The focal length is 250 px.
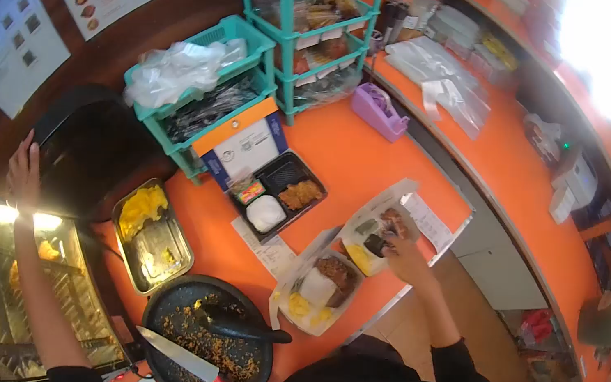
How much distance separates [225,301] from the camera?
0.538 meters

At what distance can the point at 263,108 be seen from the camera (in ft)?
1.889

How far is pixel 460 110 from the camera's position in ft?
2.343

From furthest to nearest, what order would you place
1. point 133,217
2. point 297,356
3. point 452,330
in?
point 133,217
point 297,356
point 452,330

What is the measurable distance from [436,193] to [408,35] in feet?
2.133

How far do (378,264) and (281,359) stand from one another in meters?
0.351

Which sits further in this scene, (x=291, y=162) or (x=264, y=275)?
(x=291, y=162)

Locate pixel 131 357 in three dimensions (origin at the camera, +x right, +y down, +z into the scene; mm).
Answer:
(-453, 407, 419)

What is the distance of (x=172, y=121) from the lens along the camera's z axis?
504mm

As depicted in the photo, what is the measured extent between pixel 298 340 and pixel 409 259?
339mm

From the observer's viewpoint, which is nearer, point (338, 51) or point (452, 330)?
point (452, 330)

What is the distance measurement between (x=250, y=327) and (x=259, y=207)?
0.295 metres

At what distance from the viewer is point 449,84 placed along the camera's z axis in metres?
0.714

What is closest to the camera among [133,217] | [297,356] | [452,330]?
[452,330]

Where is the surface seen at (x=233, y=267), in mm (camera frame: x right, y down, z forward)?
(-180, 187, 589)

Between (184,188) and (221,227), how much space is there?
183 mm

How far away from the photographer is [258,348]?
19.52 inches

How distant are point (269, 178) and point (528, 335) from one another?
5.947 feet

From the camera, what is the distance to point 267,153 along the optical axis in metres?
0.662

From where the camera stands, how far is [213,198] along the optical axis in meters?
0.694

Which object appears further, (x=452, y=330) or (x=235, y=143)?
(x=235, y=143)

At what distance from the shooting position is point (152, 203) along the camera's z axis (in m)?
0.652

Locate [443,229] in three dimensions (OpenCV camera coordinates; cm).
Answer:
(39.9, 10.7, 65.0)
